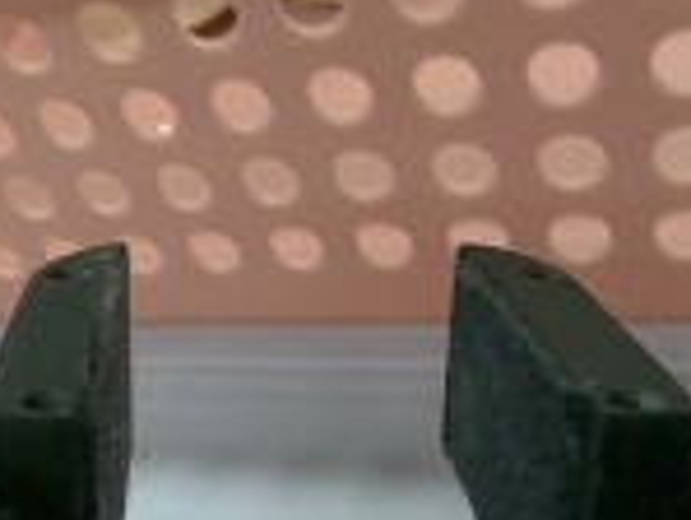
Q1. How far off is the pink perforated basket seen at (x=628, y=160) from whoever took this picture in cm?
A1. I'd say 14.5 cm.

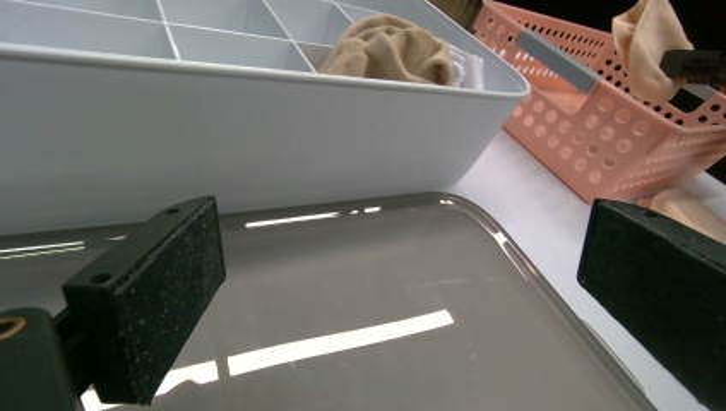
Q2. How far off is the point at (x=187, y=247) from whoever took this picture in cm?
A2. I'd say 7.4 cm.

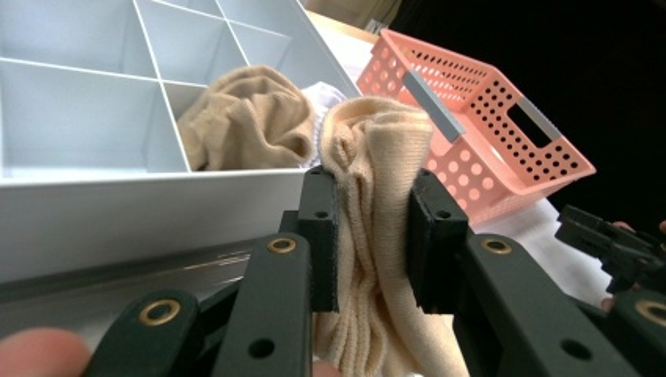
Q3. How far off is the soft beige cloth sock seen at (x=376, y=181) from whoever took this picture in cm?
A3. I'd say 9.2 cm.

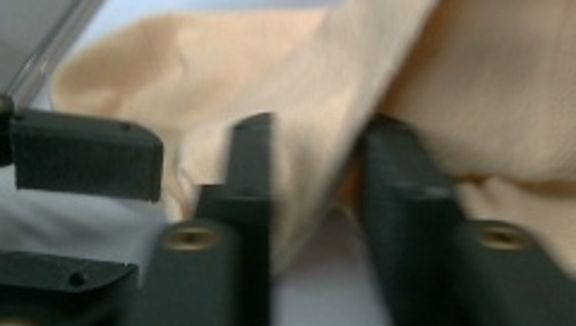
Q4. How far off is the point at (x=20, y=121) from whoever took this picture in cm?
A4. I'd say 13.3 cm.

